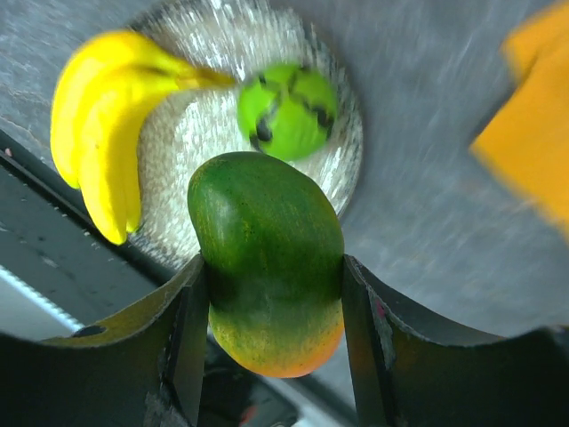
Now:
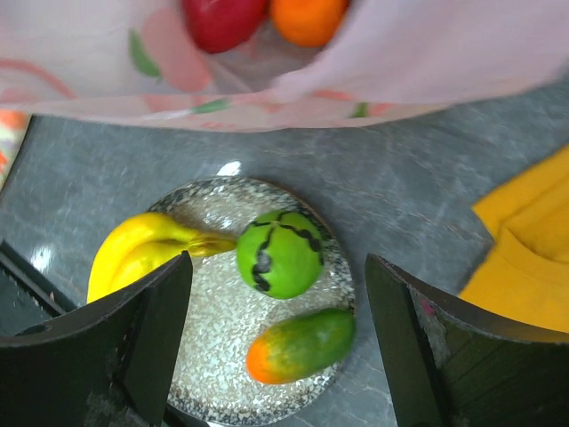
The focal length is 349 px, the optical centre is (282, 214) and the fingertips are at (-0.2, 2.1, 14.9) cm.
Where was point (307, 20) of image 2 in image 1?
out of view
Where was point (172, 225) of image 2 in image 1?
[155, 51]
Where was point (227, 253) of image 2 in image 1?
[217, 91]
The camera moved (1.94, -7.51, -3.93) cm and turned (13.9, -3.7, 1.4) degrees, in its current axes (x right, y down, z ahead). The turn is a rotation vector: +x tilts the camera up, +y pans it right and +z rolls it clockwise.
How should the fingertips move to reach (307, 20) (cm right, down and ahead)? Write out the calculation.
Match in image 1: out of view, so can't triangulate
Depth by eye ≈ 30.9 cm
Right of the camera ≈ 2.2 cm
Down from the camera ≈ -17.4 cm
From the fingertips = (right, down, depth) - fingertips = (2.2, -17.4, 30.9) - (-0.2, 2.1, 14.9) = (2.4, -19.5, 16.0) cm
Is that point where the fingertips would close? no
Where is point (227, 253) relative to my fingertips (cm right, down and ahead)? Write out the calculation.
Match in image 1: (217, 91)
Lens distortion: small
Without the rotation = (217, 91) rotated by (-13.9, 3.7, -1.4) degrees = (241, 182)
Disparity in y = 182 - 253 = -71 px
Pixels from centre = 182 - 214 = -32 px
Depth = (focal length · move down - pixels from centre · move ahead) / disparity = (349 · (-7.51) - (-32) · (-3.93)) / (-71) = (-2620.99 - 125.76) / (-71) = -2746.75 / (-71) = 38.7 cm
Right of the camera = (x - centre x) · depth / focal length = (227 - 282) · 38.7 / 349 = -6.1 cm
Down from the camera = (y - centre y) · depth / focal length = (253 - 214) · 38.7 / 349 = 4.3 cm
From the fingertips = (right, down, depth) - fingertips = (-6.1, 4.3, 38.7) - (-0.2, 2.1, 14.9) = (-5.9, 2.2, 23.8) cm
Is that point where the fingertips would close? no
